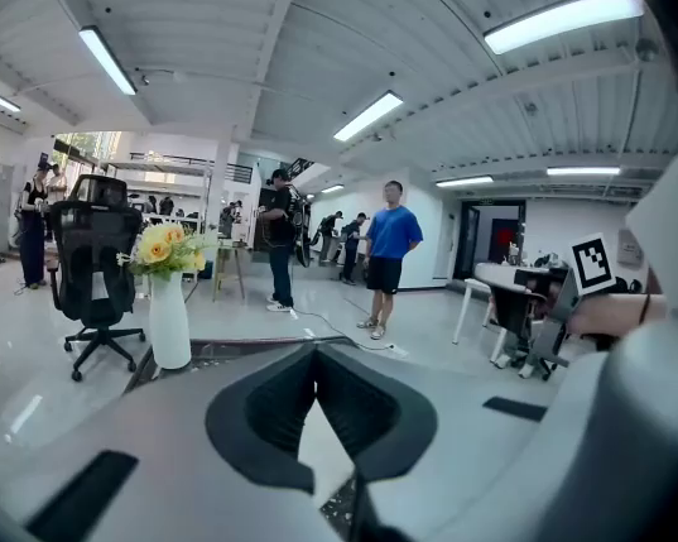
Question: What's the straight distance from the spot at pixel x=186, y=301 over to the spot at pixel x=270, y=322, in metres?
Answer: 1.13 meters

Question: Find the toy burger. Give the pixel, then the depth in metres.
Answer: I'd need a view that shows the toy burger, and this one doesn't.

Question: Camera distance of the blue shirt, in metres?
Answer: Close to 1.92 meters.

